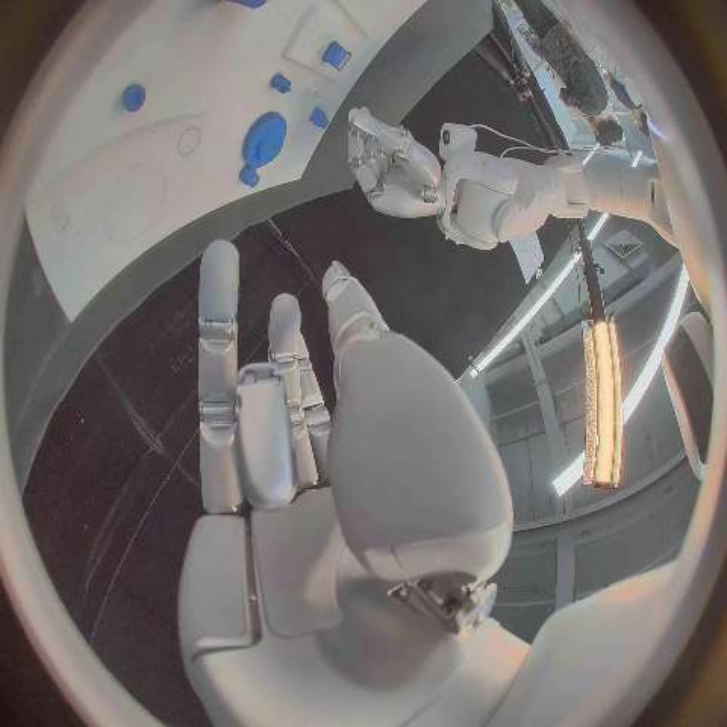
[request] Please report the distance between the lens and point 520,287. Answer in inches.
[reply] ~38.3 inches
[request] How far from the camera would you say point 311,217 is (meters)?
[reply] ~0.916 meters
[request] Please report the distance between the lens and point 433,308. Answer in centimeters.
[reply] ~105.9 centimeters
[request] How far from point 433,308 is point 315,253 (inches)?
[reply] ~26.4 inches
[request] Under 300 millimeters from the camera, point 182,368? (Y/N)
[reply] N
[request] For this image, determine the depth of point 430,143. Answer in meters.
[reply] ~0.541 meters
